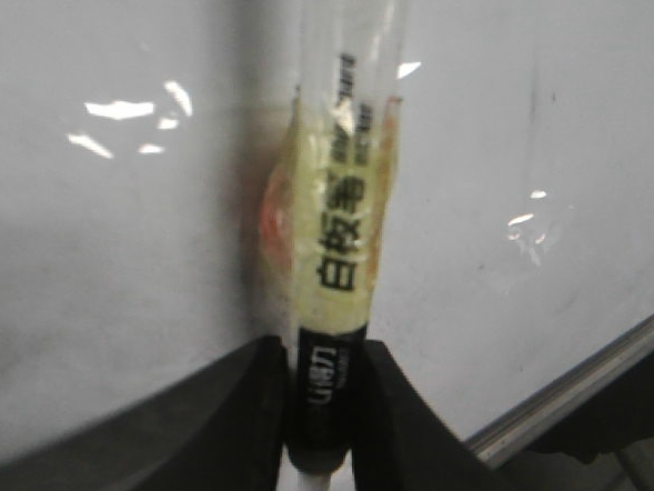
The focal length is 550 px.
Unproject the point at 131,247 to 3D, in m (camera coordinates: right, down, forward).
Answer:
(-0.039, 0.000, 0.111)

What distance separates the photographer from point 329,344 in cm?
9.3

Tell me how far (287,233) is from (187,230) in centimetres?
3.4

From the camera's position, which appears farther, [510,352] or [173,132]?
[510,352]

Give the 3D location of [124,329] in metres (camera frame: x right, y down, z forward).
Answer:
(-0.043, 0.018, 0.118)

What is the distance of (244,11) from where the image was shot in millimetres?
103

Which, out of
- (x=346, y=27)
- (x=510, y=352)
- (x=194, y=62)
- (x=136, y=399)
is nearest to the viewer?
(x=346, y=27)

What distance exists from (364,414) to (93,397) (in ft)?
0.210

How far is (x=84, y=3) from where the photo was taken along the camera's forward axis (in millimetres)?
87

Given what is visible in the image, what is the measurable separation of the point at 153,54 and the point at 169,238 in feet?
0.122

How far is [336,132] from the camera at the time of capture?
0.079m

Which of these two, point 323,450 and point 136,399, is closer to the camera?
point 323,450

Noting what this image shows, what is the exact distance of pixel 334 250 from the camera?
8.6 cm

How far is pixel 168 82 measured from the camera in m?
0.100

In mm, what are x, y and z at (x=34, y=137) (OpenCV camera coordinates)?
(-49, -18, 92)

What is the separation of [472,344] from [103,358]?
134 millimetres

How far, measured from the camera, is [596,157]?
206mm

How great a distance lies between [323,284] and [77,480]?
85 mm

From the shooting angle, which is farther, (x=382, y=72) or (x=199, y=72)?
(x=199, y=72)

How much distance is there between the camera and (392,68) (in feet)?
0.254

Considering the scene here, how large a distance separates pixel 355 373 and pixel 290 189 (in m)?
0.035

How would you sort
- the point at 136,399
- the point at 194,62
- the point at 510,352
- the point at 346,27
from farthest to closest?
the point at 510,352 → the point at 136,399 → the point at 194,62 → the point at 346,27

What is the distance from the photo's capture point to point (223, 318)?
132mm
